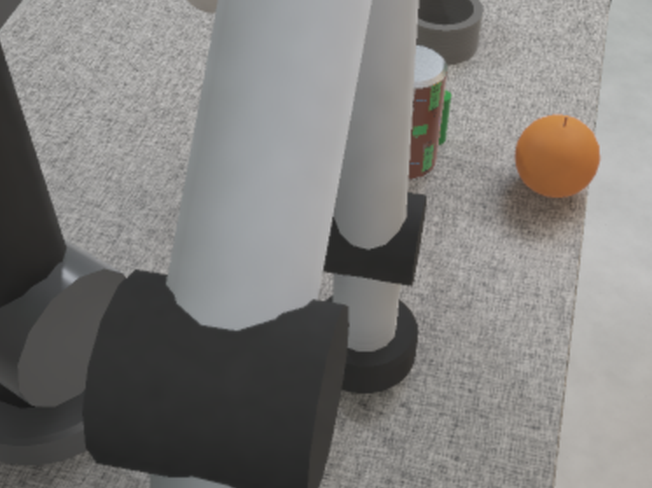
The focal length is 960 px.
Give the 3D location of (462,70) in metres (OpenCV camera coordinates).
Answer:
(0.156, -0.198, 1.093)

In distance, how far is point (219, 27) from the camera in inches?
12.64

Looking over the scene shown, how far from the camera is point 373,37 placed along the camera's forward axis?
487 millimetres

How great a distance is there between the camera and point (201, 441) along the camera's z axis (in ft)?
1.001

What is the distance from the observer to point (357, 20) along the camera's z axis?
0.321m

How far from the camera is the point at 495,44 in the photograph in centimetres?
113.1

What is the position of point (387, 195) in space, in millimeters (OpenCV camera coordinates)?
(40, -32, 620)

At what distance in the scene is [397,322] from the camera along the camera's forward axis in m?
0.790

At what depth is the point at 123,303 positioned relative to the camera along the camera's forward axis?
316mm

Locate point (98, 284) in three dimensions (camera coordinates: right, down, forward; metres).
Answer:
(-0.157, 0.028, 0.673)

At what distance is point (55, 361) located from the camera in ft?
2.200

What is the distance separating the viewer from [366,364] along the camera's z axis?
29.95 inches
